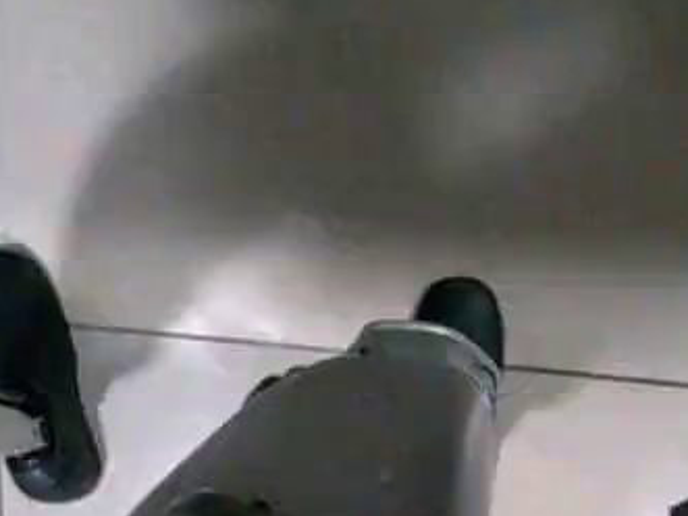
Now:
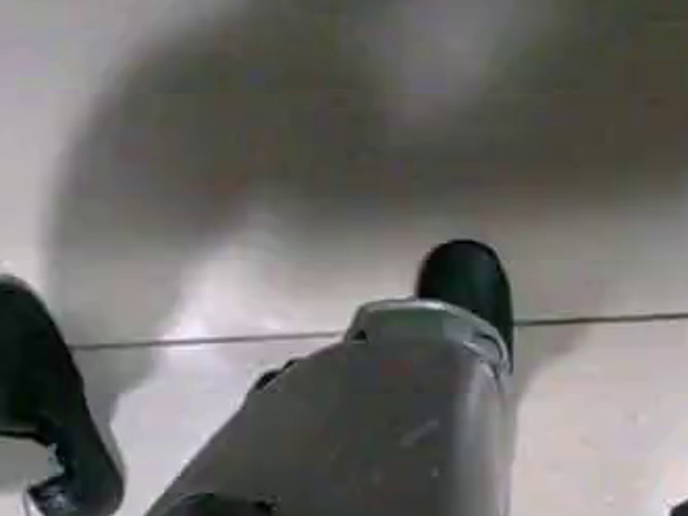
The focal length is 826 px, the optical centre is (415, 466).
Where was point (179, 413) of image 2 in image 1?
[168, 406]
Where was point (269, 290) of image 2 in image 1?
[275, 300]
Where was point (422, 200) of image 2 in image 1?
[438, 236]
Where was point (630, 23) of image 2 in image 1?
[659, 101]
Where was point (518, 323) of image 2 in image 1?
[508, 366]
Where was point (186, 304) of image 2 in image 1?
[191, 301]
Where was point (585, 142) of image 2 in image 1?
[601, 205]
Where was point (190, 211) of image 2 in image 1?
[210, 212]
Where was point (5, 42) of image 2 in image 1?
[55, 22]
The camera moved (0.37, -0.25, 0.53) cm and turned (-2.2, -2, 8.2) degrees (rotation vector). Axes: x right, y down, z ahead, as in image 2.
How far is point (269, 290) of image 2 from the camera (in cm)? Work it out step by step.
Match in image 1: (275, 300)
Lens distortion: small
Corrected for the turn = (275, 300) rotated by (2.2, 2, -8.2) degrees = (279, 288)
Disparity in x = 279 - 269 = 10 px
Pixels from centre = 279 - 415 = -136 px
Depth = (focal length * move right - pixels from centre * move ahead) / disparity = (826 * 0.37 - (-136) * 0.53) / 10 = (305.62 - (-72.08)) / 10 = 377.7 / 10 = 37.8 cm
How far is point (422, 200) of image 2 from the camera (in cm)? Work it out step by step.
Match in image 1: (438, 236)
Lens distortion: small
Corrected for the turn = (438, 236) rotated by (2.2, 2, -8.2) degrees = (431, 198)
Disparity in x = 431 - 422 = 9 px, too small to triangulate
Depth by eye ≈ 36.5 cm
